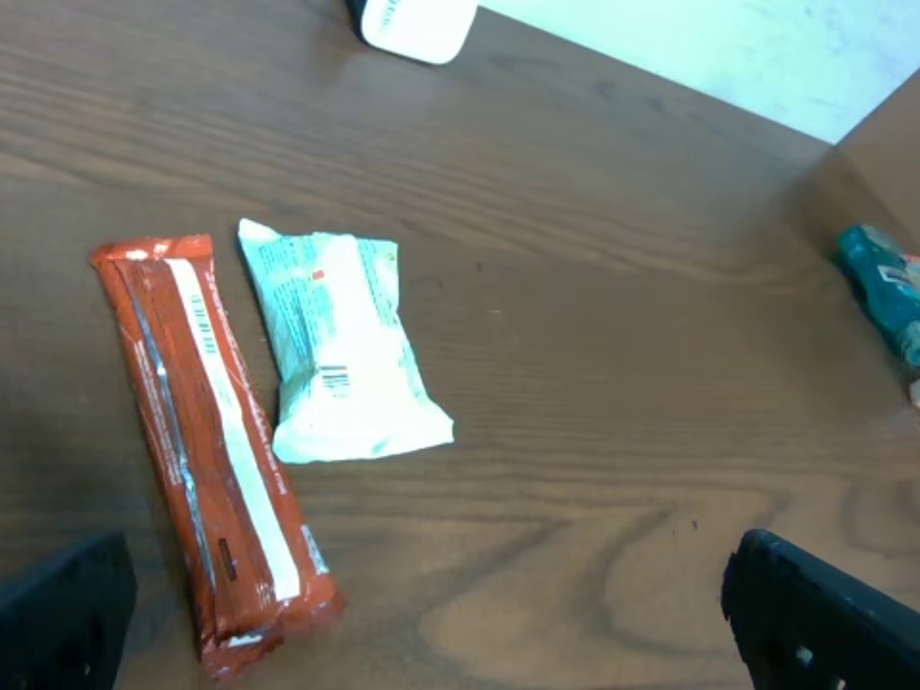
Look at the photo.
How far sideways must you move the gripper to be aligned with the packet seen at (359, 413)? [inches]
Seen from the wrist camera, the packet seen at (359, 413) is offset from the fingertips by 1.0 inches to the left.
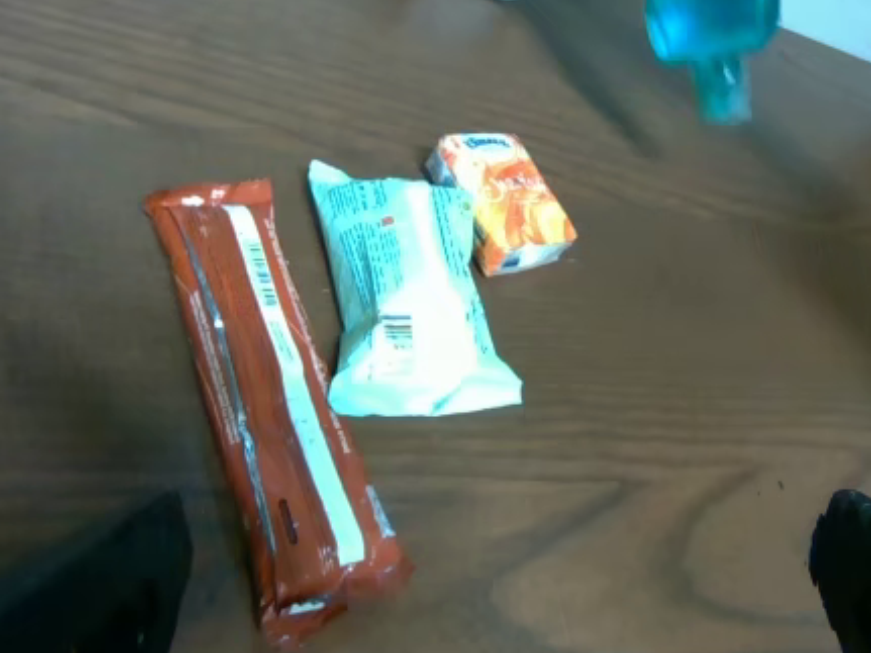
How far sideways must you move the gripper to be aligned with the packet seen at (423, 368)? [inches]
Seen from the wrist camera, the packet seen at (423, 368) is offset from the fingertips by 1.1 inches to the left.
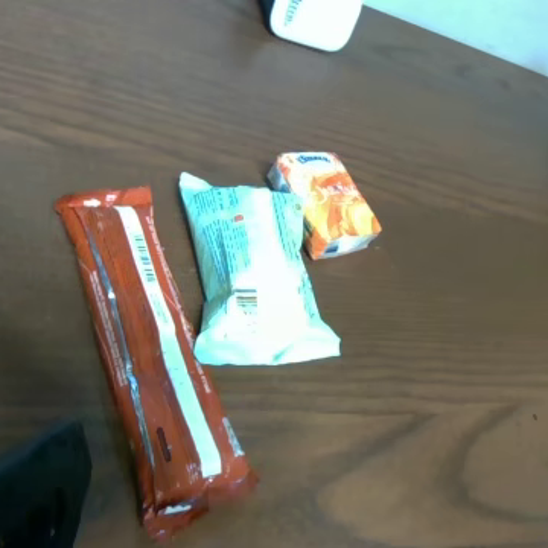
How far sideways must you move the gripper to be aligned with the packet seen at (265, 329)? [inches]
Seen from the wrist camera, the packet seen at (265, 329) is offset from the fingertips by 1.1 inches to the left.
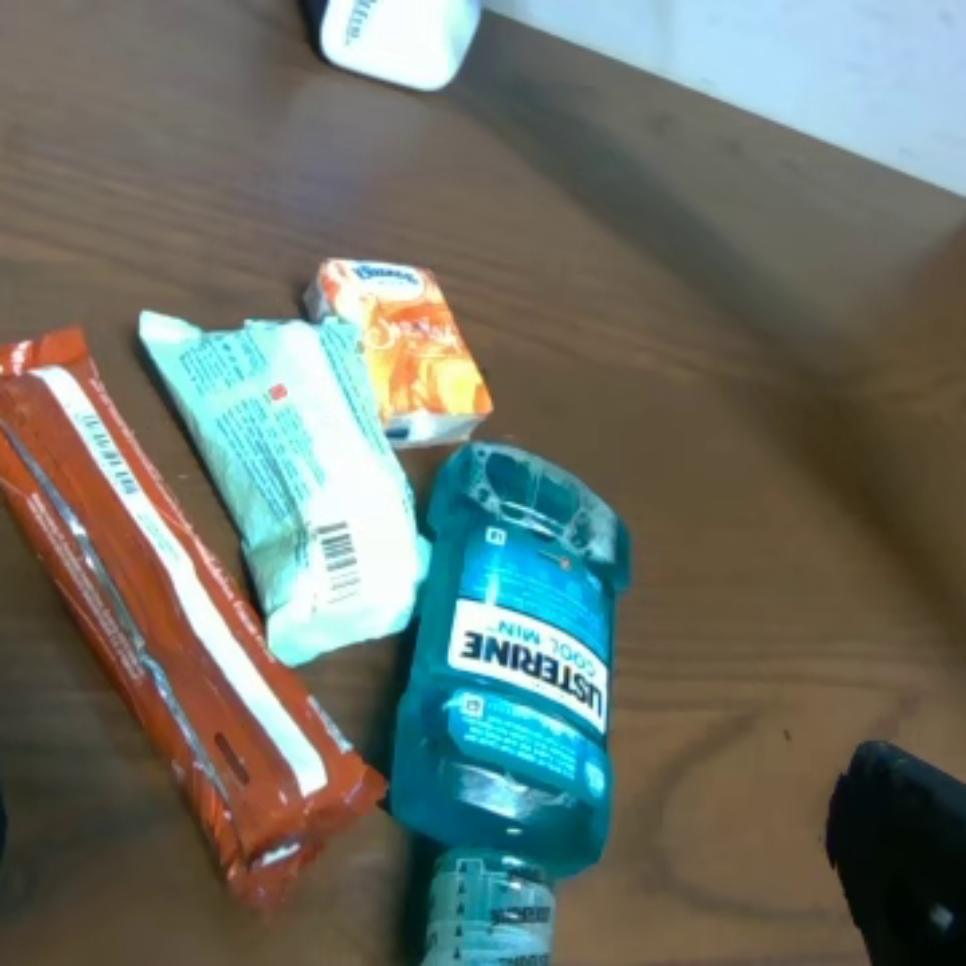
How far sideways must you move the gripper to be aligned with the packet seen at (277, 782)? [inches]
Seen from the wrist camera, the packet seen at (277, 782) is offset from the fingertips by 1.3 inches to the left.
